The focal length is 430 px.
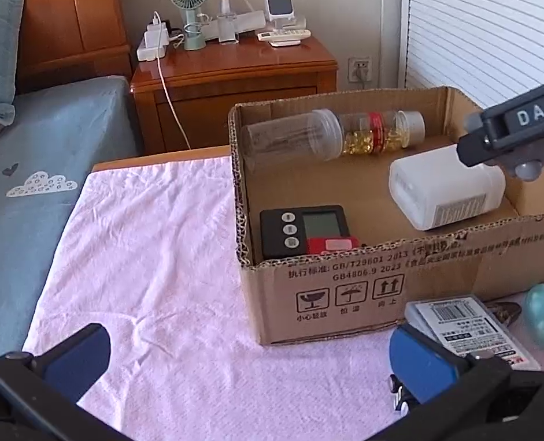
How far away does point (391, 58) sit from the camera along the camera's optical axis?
1337mm

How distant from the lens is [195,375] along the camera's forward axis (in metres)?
0.27

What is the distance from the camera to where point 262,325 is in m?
0.27

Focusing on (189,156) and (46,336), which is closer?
(46,336)

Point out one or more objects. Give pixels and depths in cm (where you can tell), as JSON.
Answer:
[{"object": "white plastic container", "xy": [446, 191], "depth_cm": 31.9}, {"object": "black timer", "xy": [304, 228], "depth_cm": 33.7}, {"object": "labelled white packet", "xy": [463, 324], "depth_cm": 24.4}, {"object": "capsule jar", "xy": [377, 130], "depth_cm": 41.9}, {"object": "cardboard box", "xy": [429, 295], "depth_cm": 27.1}, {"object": "clear bottle", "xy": [290, 133]}]

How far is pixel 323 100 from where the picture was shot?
43.9cm

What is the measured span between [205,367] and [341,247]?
4.82 inches

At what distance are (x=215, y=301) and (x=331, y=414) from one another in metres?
0.12

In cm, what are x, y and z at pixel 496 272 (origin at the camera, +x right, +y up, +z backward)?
(15.5, -3.5, -26.8)

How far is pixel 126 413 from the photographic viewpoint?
9.66 inches

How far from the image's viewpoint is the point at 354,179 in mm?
413

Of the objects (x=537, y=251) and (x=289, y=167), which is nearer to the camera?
(x=537, y=251)

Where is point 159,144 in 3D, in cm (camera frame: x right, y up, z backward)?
(-26.6, 18.1, -99.1)

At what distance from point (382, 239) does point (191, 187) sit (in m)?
0.20

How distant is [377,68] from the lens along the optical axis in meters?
1.37

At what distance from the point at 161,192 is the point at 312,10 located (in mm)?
1034

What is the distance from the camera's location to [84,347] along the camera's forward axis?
4.47 inches

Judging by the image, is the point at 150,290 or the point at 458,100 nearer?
the point at 150,290
